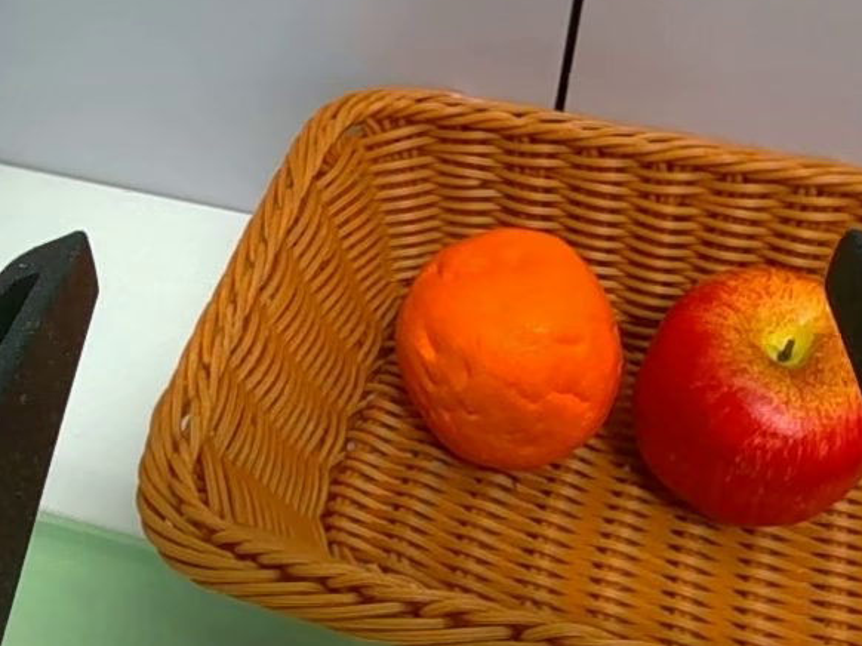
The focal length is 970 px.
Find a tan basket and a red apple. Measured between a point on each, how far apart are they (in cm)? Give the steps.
Tan basket: pixel (548, 574), depth ≈ 31.3 cm
Red apple: pixel (759, 440), depth ≈ 27.7 cm
Offset in the image plane ≈ 7.2 cm
Depth offset = 31.3 - 27.7 = 3.6 cm
Straight-line distance = √(offset in the image plane² + depth offset²) = √(7.2² + 3.6²) = 8.0 cm
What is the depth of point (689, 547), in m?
0.319
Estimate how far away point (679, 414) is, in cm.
29.2
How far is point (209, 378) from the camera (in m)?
0.273
